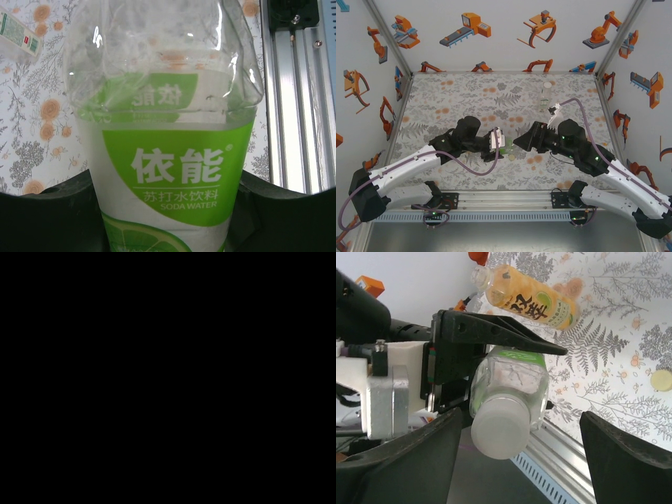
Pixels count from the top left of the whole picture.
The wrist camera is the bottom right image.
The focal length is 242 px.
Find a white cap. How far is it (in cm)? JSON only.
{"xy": [501, 428], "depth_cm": 13.0}
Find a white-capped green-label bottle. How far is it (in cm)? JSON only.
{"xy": [510, 380], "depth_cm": 16.1}
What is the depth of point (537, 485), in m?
0.488
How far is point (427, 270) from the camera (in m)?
0.690
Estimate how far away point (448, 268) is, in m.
0.724
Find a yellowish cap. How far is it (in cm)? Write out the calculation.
Pixel: (663, 379)
Edge pixels: (663, 369), (663, 391)
Size in pixels = 391 - 369 = 22 px
True size ≈ 3.0 cm
Distance from the camera = focal length · true size / size in pixels = 242 · 3.0 / 22 = 33.0 cm
